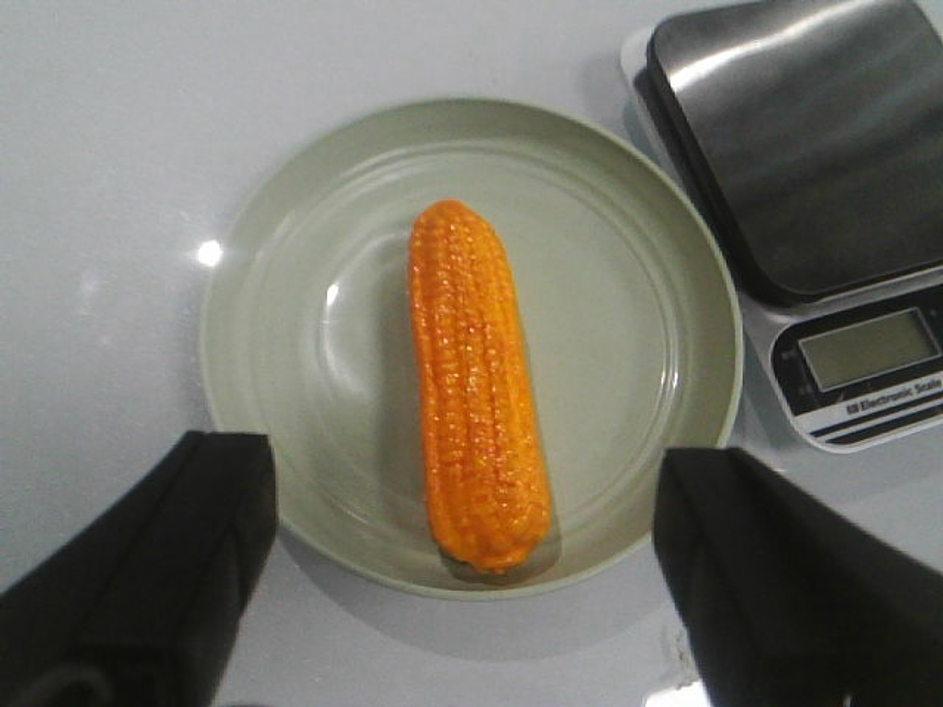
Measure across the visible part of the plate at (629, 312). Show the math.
Real span ≈ 19.3 cm
Opposite edges: (330, 133), (618, 557)
Span in pixels = √((618 - 330)² + (557 - 133)²) = 513 px
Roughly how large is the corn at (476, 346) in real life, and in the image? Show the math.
Real span ≈ 13.0 cm
Opposite edges: (465, 205), (494, 572)
Span in pixels = √((494 - 465)² + (572 - 205)²) = 368 px
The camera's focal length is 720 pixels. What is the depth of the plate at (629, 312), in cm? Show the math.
Depth = focal length × real span / span in pixels = 720 × 19.3 / 513 = 27.1 cm
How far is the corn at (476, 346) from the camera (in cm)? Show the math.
Depth = focal length × real span / span in pixels = 720 × 13.0 / 368 = 25.4 cm
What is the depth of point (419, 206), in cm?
30.4
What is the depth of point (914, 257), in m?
0.28
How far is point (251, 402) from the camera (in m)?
0.26
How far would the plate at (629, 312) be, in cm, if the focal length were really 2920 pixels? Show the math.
Depth = focal length × real span / span in pixels = 2920 × 19.3 / 513 = 109.9 cm
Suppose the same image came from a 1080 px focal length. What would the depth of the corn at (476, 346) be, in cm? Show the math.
Depth = focal length × real span / span in pixels = 1080 × 13.0 / 368 = 38.2 cm
